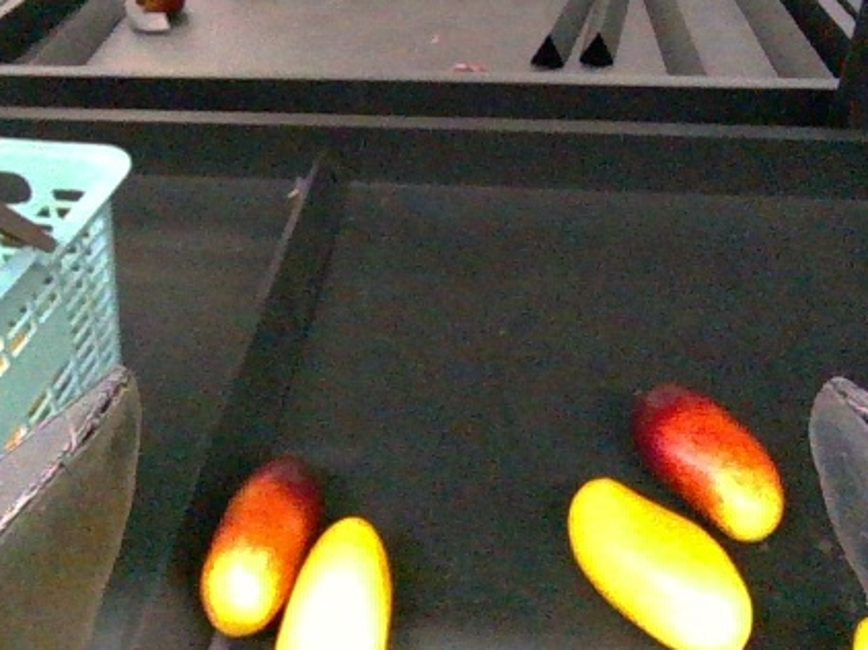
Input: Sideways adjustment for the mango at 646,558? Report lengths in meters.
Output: right by 0.128 meters
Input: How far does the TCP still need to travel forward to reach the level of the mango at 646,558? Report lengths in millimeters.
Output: 231 millimeters
